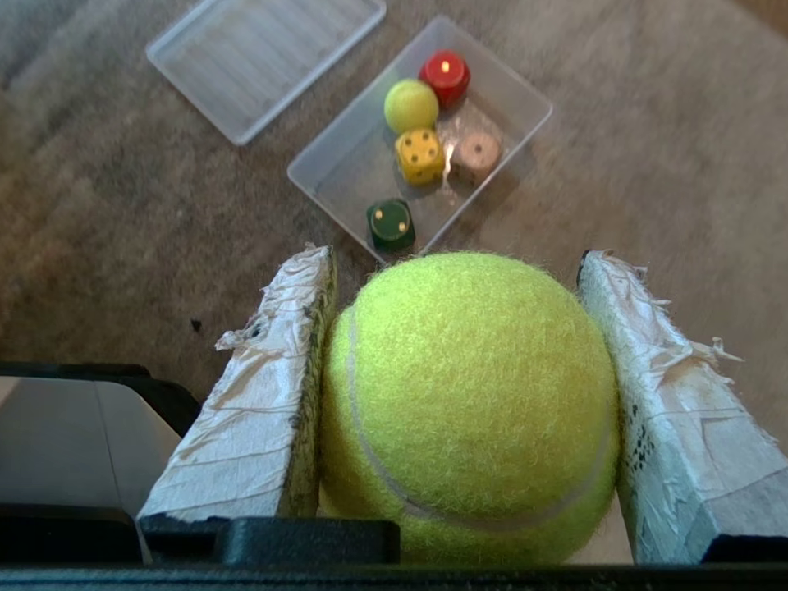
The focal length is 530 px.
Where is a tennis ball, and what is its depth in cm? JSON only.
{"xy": [410, 105], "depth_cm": 62.1}
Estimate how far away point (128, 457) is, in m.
0.384
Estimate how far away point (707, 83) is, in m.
0.692
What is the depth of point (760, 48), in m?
0.700
